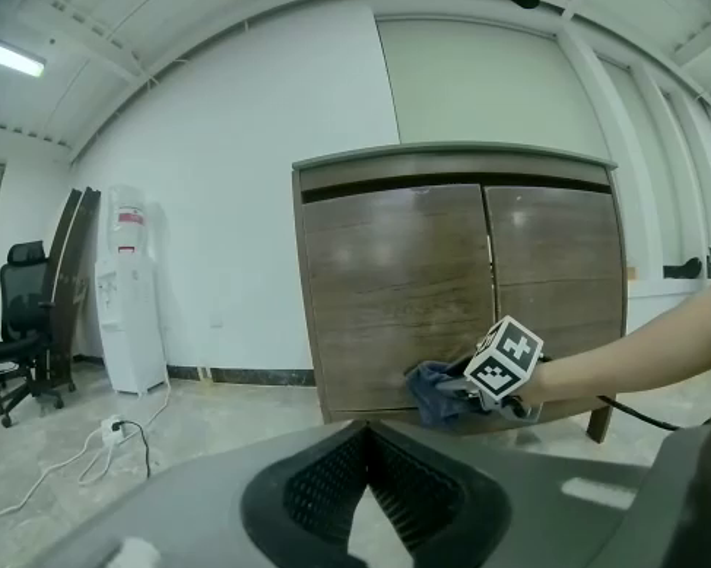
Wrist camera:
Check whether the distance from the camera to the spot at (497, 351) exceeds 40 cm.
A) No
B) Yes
A
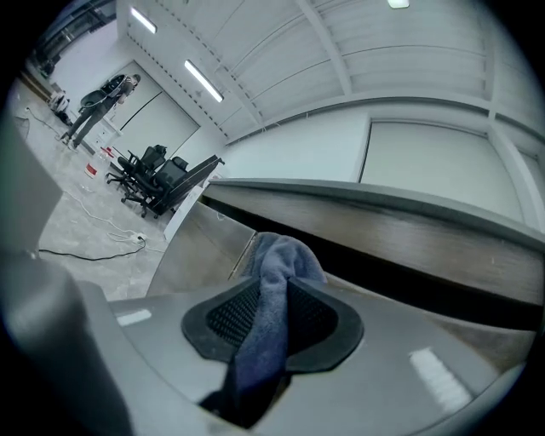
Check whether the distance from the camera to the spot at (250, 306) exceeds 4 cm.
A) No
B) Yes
B
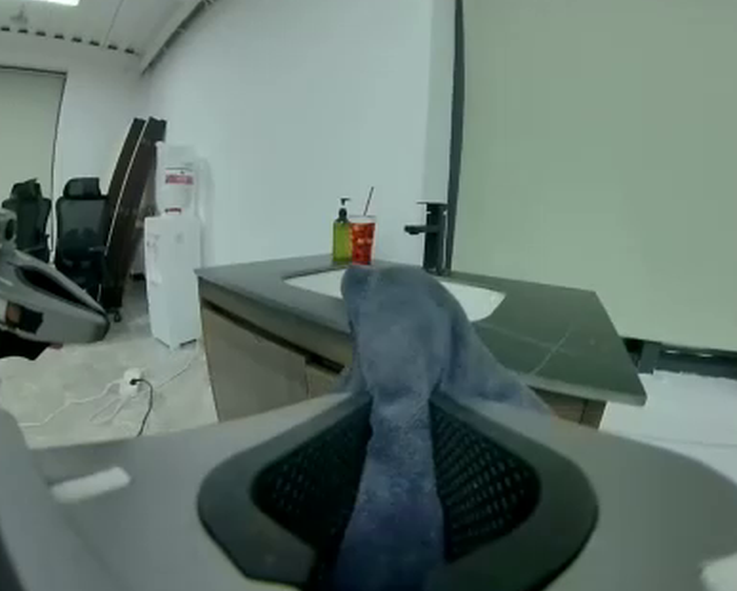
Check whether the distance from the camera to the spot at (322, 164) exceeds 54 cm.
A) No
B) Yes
B
